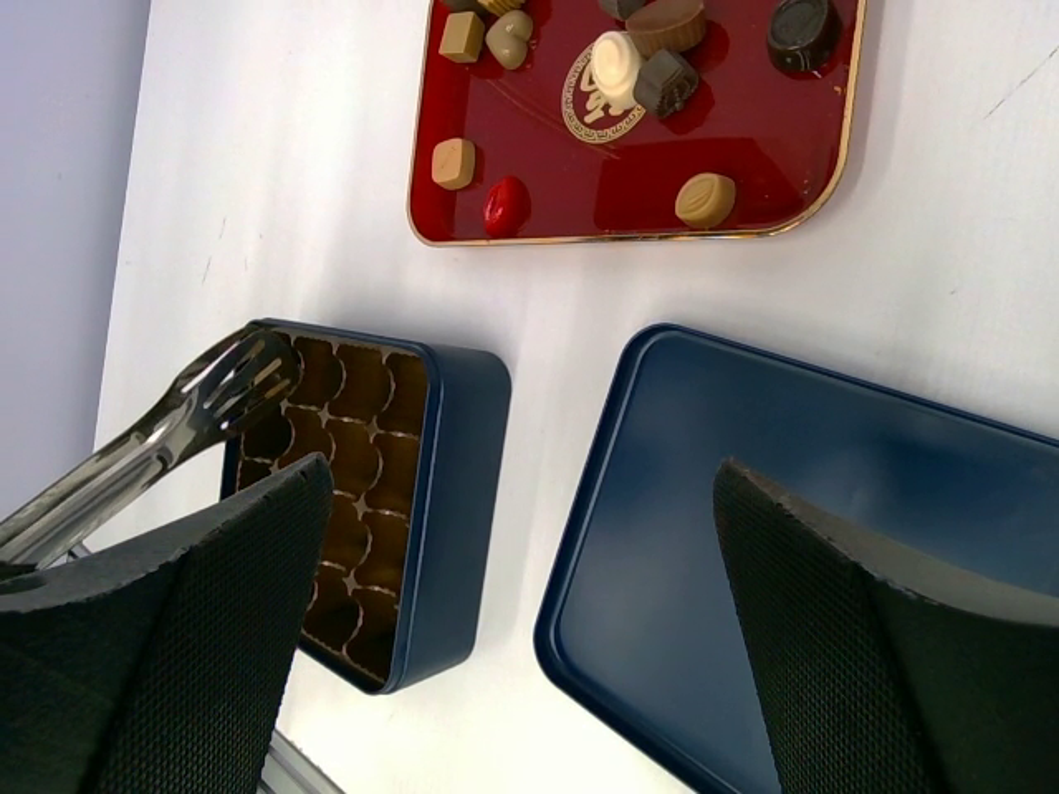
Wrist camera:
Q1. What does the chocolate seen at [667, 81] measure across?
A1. approx. 0.025 m

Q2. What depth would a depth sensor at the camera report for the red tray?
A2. approx. 0.274 m

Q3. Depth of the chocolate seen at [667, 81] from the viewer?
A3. approx. 0.280 m

